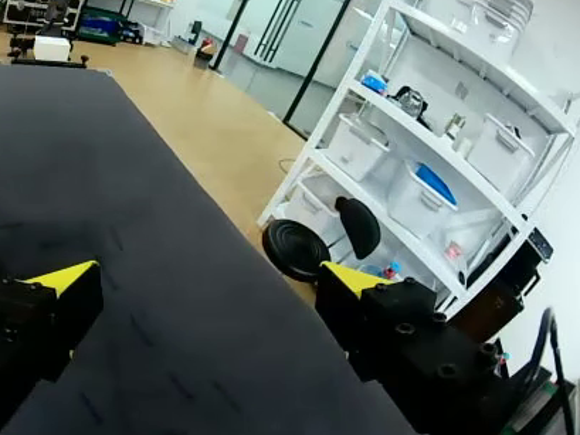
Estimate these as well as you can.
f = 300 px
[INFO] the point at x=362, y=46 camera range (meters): 1.26
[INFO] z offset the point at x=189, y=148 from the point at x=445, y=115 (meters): 0.53
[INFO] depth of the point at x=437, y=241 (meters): 1.47
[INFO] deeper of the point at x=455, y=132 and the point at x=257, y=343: point at x=455, y=132
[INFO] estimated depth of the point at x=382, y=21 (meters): 1.17
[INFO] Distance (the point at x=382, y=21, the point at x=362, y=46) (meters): 0.16
